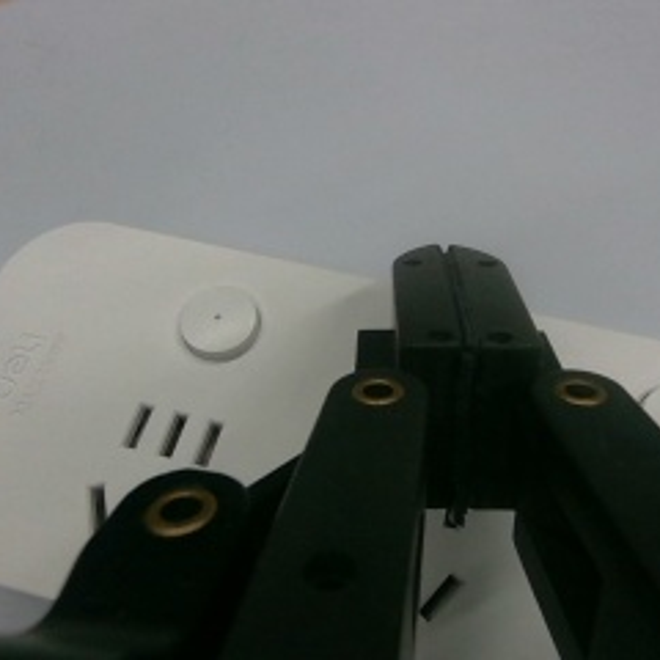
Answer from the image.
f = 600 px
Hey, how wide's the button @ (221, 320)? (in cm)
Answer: 1.5
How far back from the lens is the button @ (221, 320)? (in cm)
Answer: 11.0
